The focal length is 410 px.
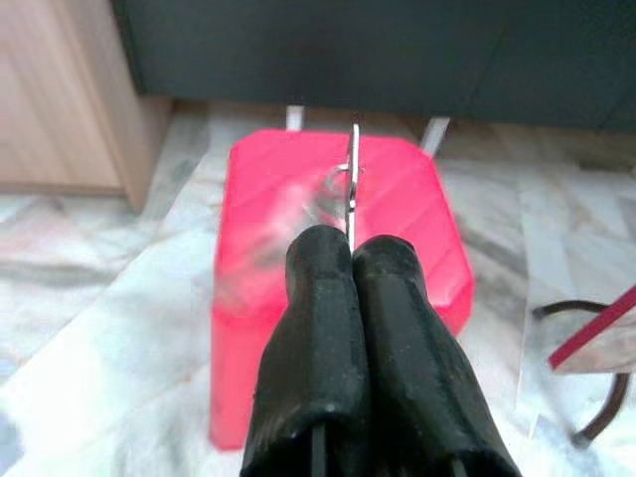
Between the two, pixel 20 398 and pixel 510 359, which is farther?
pixel 510 359

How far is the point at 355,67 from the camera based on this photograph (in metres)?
0.878

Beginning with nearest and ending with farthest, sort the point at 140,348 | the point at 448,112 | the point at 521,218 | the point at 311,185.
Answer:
the point at 311,185
the point at 140,348
the point at 448,112
the point at 521,218

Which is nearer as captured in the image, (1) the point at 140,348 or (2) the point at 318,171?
(2) the point at 318,171

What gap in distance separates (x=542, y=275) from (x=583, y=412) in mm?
333

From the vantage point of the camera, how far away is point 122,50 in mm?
819

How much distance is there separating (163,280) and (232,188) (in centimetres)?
50.6

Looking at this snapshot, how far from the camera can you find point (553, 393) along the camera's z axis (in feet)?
2.694

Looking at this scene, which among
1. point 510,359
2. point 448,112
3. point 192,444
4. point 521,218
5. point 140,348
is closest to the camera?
point 192,444

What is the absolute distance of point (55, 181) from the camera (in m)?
0.876

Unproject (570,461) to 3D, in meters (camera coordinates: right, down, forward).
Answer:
(0.467, 0.422, 0.741)

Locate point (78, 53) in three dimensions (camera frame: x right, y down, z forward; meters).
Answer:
(-0.397, -0.298, 0.655)

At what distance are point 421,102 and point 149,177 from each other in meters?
0.698

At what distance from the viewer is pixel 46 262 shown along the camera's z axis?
86.2 cm

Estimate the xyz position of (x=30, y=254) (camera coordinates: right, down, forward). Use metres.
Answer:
(-0.631, 0.043, 0.869)

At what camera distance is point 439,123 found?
1.114 m

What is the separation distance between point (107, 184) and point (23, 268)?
24.7cm

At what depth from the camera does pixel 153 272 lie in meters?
0.878

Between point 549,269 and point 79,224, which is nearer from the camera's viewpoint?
point 79,224

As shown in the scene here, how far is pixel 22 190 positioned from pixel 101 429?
23.21 inches

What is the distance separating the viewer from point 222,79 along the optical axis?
2.914 ft

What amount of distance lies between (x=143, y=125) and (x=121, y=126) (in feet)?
0.449

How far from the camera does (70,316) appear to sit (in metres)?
0.798
